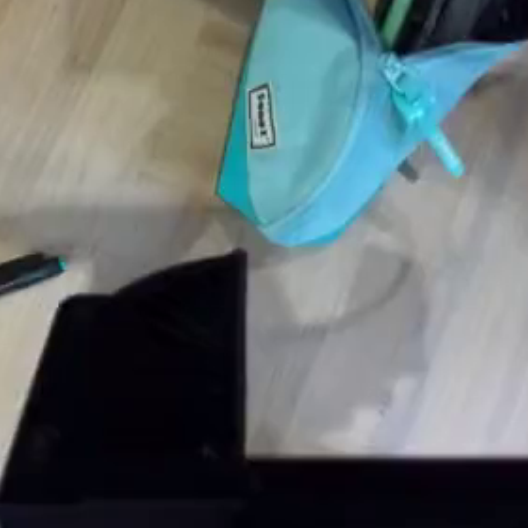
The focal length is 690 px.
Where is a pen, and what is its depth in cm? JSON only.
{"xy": [4, 278], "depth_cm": 36.2}
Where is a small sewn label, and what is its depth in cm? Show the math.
Position in the image: (261, 112)
Edges: (260, 85), (263, 147)
Apparent size = √((263 - 260)² + (147 - 85)²) = 62 px
True size ≈ 3.2 cm
Distance from the camera = focal length · true size / apparent size = 690 · 3.2 / 62 = 35.6 cm
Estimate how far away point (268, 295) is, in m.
0.390
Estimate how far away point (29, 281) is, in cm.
36.4
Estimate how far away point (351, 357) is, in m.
0.393
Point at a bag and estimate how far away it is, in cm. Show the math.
Position in the image: (340, 104)
Edges: (252, 41), (480, 75)
Apparent size = √((480 - 252)² + (75 - 41)²) = 231 px
True size ≈ 11.6 cm
Distance from the camera = focal length · true size / apparent size = 690 · 11.6 / 231 = 34.6 cm
